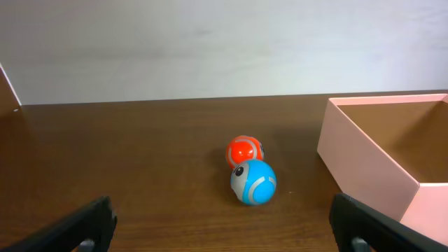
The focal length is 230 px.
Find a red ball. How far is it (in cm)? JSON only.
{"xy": [245, 150], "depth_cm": 32.9}
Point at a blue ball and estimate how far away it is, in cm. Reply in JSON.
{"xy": [253, 178], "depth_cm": 27.6}
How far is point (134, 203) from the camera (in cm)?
31.3
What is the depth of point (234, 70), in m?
0.593
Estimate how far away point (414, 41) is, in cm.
56.8
